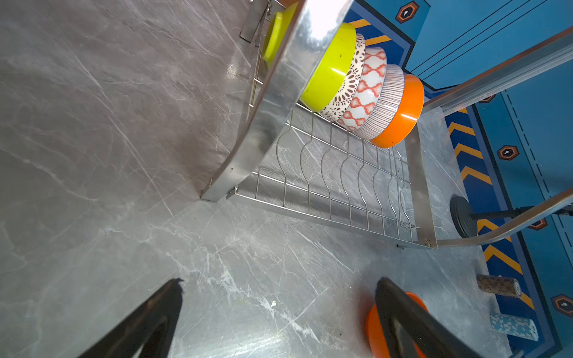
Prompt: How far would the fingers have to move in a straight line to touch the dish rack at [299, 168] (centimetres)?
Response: Approximately 24.0 centimeters.

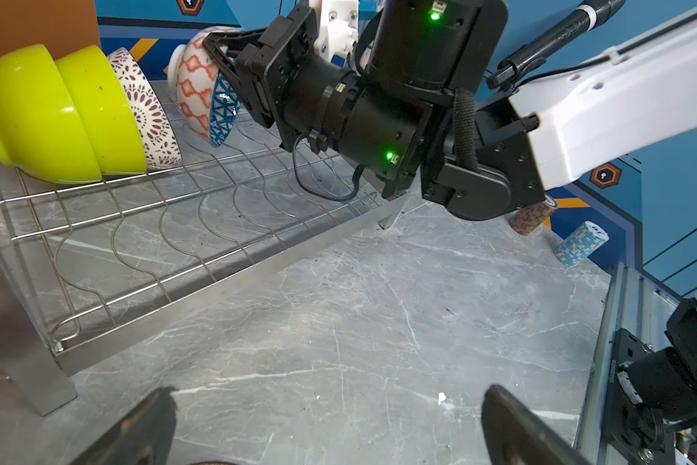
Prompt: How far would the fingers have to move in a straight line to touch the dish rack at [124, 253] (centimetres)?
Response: Approximately 28.9 centimeters.

